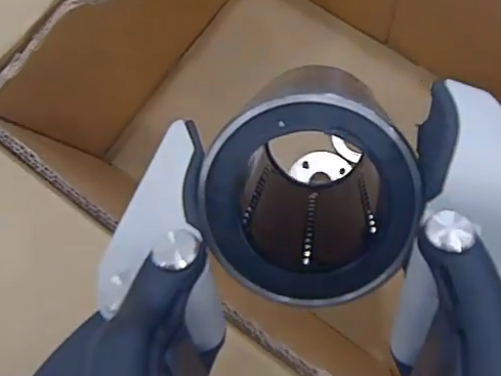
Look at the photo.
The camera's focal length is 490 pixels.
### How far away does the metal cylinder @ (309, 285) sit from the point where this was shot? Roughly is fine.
It's roughly 11 cm from the lens.

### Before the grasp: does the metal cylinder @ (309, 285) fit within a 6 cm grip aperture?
Yes

